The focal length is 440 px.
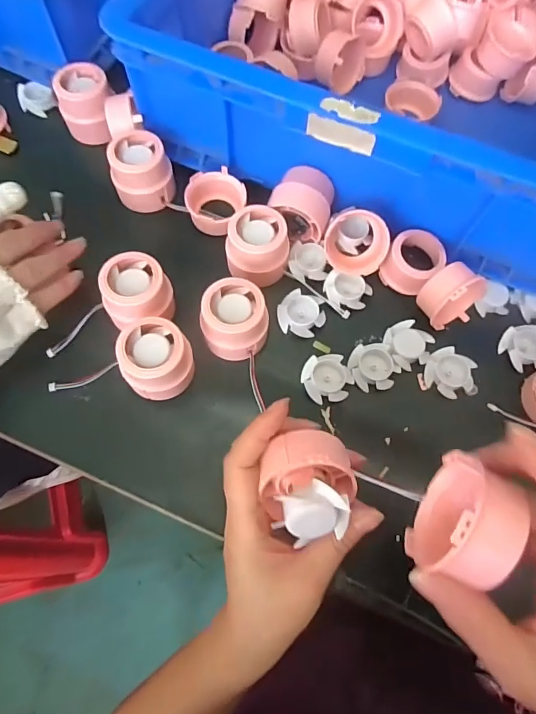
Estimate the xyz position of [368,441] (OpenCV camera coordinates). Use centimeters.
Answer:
(7.9, 6.7, 34.6)

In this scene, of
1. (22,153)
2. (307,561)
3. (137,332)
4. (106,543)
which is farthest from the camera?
(106,543)

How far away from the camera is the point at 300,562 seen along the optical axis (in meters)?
0.235

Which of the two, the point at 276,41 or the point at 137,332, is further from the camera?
the point at 276,41

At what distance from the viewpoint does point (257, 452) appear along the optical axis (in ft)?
0.781

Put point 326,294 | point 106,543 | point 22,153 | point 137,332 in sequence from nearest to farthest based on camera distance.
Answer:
point 137,332 < point 326,294 < point 22,153 < point 106,543

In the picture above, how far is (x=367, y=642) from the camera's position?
36.9cm

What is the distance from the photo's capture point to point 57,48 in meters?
0.408

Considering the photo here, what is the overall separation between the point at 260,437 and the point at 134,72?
0.313m

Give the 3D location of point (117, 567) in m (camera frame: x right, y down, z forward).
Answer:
(-0.330, 0.463, 0.969)

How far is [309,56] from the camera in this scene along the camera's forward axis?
0.448 metres

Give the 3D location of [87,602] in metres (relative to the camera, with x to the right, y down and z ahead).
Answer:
(-0.383, 0.523, 0.939)

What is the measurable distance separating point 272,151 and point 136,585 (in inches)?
37.30

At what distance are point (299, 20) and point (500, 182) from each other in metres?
0.267

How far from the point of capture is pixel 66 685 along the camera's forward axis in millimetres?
900

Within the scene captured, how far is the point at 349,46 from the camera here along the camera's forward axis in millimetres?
438

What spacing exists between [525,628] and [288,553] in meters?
0.111

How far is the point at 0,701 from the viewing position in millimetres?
875

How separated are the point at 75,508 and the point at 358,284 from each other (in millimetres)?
788

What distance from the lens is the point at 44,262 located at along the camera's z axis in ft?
1.092

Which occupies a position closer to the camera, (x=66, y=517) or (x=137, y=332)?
(x=137, y=332)

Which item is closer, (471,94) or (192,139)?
(192,139)

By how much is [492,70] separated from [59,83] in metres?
0.420
